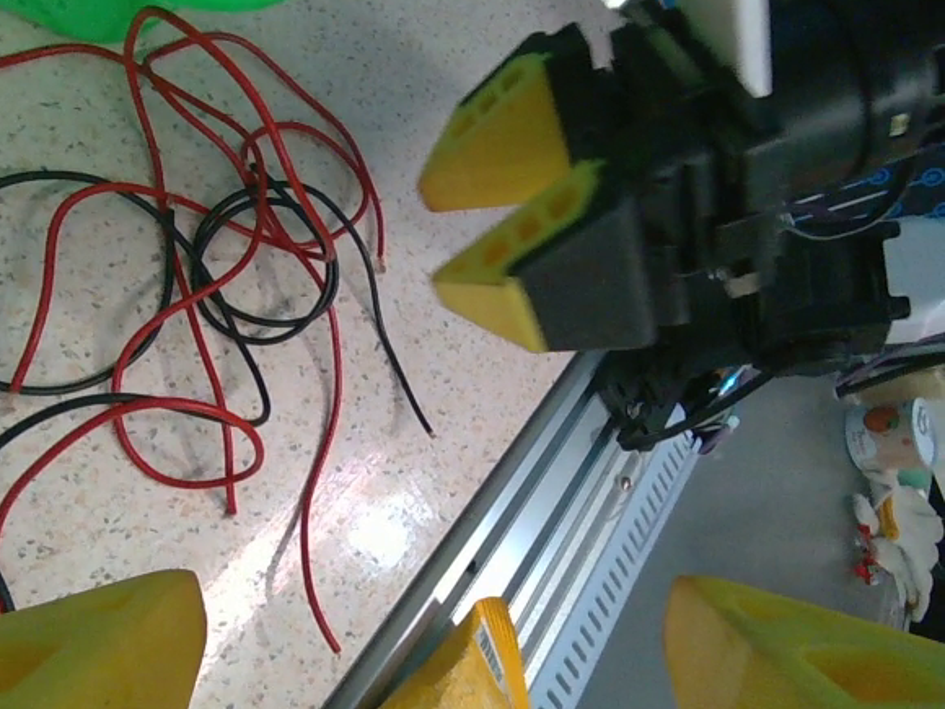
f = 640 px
To steer the gripper toward the green basket at <95, 13>, which vertical direction in the image is correct? Up
Left or right in the image: which way should the green basket at <95, 13> be moved to line up with the gripper? Right
